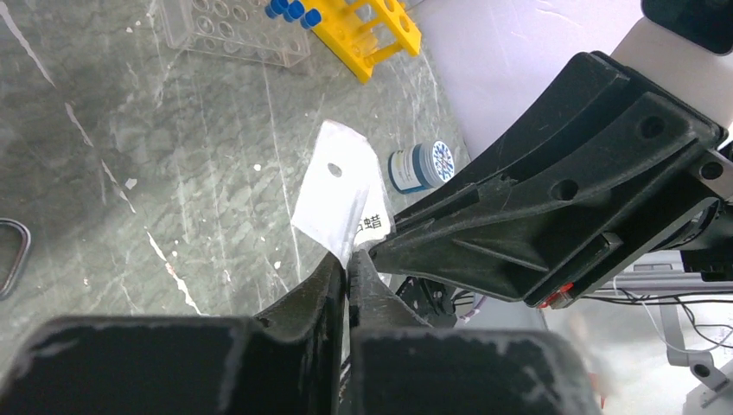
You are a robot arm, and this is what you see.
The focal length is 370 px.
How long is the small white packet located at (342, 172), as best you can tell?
~43 millimetres

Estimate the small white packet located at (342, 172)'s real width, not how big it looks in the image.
~24 millimetres

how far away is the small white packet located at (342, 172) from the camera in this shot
~139 millimetres

